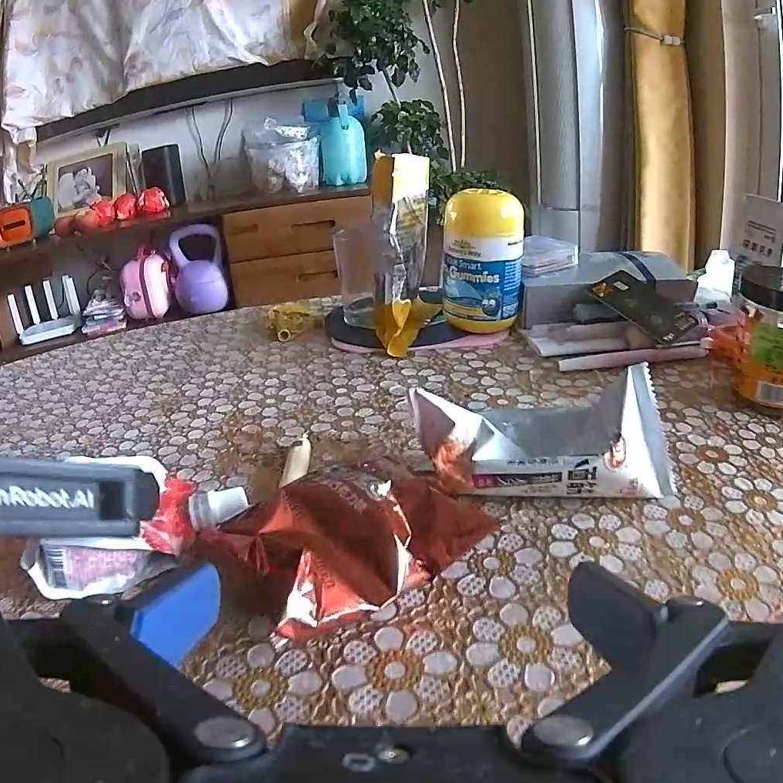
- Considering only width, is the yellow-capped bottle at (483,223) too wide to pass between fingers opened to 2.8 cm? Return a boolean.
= True
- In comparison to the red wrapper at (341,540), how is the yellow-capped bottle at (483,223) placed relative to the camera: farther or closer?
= farther
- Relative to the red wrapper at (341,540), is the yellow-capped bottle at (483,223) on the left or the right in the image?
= right
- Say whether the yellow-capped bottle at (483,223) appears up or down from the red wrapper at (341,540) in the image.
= up
